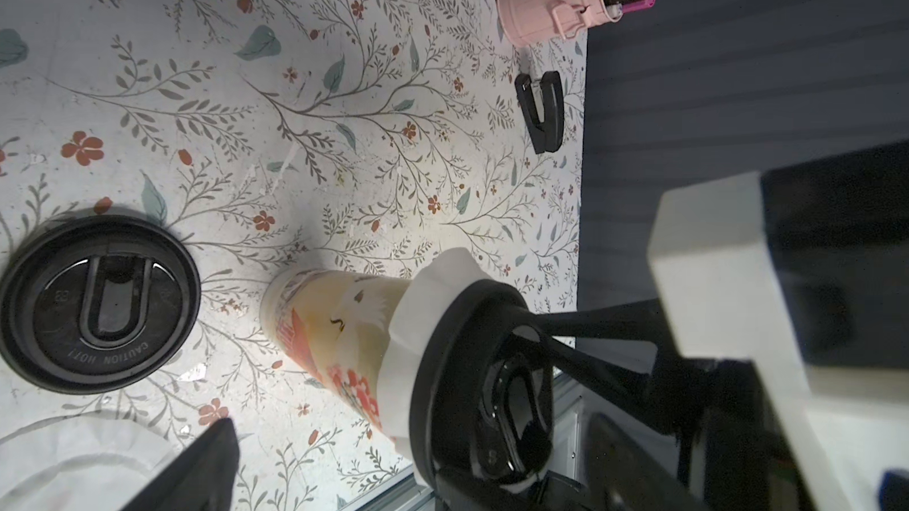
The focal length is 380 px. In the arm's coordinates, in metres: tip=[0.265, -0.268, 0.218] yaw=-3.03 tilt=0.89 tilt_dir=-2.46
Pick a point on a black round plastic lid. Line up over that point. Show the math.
Black round plastic lid: at (98, 292)
Spot straight below the gripper: (179, 304)
Offset right in the picture ≈ -0.037 m
Offset up in the picture ≈ 0.012 m
Picture right, in the arm's axes = (cos(yaw), sin(yaw)) = (cos(-3.03), sin(-3.03)) = (-0.994, -0.111)
Picture up, in the arm's axes = (-sin(yaw), cos(yaw)) = (0.111, -0.994)
Move = offset right * picture right + offset up * picture up = -0.037 * (-0.994, -0.111) + 0.012 * (0.111, -0.994) = (0.038, -0.008) m
New position = tip + move = (0.265, -0.268) + (0.038, -0.008) = (0.303, -0.276) m
Length of the move = sqrt(0.038^2 + (-0.008)^2) = 0.039 m
Lined up to begin with (within 0.02 m)? 0.039 >= 0.02, so no
